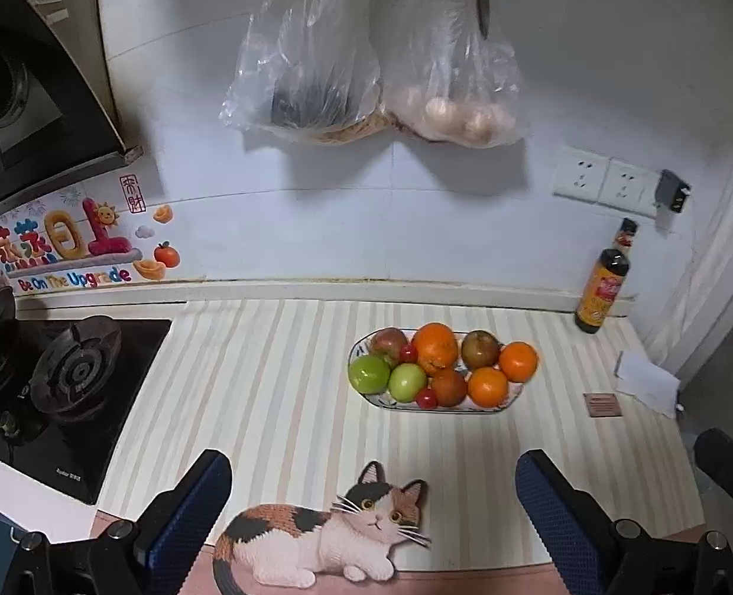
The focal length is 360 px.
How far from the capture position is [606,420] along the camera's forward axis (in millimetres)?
472

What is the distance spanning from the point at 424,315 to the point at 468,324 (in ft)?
0.272

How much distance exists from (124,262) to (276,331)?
391 mm

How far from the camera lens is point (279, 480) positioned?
0.424 metres

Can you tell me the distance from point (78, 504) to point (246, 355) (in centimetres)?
39.4

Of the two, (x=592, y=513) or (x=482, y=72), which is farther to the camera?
(x=482, y=72)

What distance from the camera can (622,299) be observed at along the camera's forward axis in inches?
25.10

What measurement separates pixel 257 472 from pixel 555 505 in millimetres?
447

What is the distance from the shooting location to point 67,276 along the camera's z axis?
2.224ft

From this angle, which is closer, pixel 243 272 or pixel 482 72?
pixel 482 72

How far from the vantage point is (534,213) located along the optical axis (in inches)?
21.57

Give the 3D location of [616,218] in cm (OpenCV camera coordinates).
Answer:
(44.1, -15.7, 52.5)

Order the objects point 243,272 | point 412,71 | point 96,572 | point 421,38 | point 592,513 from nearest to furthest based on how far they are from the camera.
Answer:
point 96,572 → point 592,513 → point 421,38 → point 412,71 → point 243,272

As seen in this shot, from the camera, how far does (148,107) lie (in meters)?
0.443

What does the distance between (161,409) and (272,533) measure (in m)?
0.281

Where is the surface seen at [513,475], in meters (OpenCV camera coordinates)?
(0.202, 0.235, 0.418)

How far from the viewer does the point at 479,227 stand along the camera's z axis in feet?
1.897

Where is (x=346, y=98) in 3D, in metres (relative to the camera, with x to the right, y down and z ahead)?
(-0.023, -0.236, 0.382)

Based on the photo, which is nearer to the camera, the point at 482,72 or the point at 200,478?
the point at 200,478

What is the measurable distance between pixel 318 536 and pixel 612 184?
0.681m

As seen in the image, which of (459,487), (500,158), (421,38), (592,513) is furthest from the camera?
(500,158)

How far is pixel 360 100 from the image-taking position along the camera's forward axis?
1.319ft

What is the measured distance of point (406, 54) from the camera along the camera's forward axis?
0.343 meters
